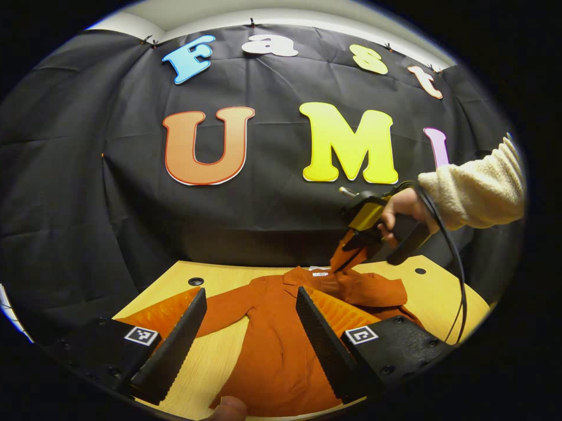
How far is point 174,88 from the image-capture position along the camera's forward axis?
19.86 inches

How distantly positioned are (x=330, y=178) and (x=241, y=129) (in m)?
0.34

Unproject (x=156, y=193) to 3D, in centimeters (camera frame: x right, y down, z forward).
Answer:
(-42.5, -7.1, 54.0)

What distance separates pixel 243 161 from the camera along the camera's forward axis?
0.56 metres

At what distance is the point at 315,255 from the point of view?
2.218ft

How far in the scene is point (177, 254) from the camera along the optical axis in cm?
66.4

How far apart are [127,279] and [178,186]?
50.2 centimetres

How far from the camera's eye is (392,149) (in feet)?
1.87

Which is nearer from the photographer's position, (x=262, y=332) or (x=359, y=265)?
(x=262, y=332)

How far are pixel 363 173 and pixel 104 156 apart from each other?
0.93 metres

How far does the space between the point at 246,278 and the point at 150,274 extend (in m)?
0.43

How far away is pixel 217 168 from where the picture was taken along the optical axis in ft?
1.82

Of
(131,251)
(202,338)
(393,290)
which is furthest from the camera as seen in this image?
(131,251)

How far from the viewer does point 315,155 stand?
0.57 metres

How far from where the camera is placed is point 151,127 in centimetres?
50.7

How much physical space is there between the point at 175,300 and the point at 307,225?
53.6 cm

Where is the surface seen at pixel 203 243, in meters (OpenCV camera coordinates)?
(-0.284, 0.140, 0.640)

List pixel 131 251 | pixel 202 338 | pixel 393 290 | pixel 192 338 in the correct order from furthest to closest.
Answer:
pixel 131 251, pixel 393 290, pixel 202 338, pixel 192 338

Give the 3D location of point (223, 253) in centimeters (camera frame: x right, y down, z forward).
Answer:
(-21.4, 18.5, 66.2)

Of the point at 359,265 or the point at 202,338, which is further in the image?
the point at 359,265

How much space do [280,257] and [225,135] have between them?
526 millimetres

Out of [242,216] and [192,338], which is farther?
[242,216]

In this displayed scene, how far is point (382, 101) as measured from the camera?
1.822ft
